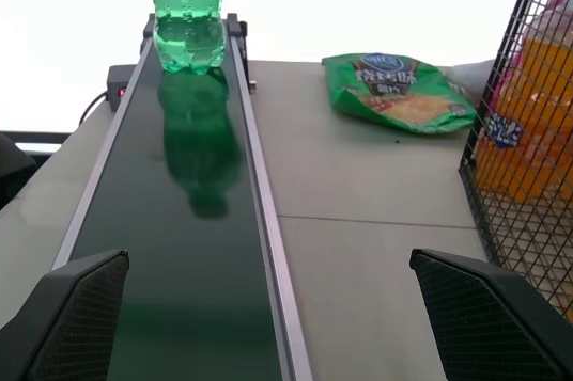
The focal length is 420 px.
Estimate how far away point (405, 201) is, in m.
0.330
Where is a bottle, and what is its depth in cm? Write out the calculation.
Location: (186, 19)
Opposite edges: (156, 19), (219, 19)
Size in pixels = 219 - 156 = 63 px
Physical size: about 5.4 cm
Distance from the camera = focal length * physical size / size in pixels = 420 * 5.4 / 63 = 36.0 cm
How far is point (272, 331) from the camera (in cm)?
15.0
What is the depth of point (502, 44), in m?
0.298
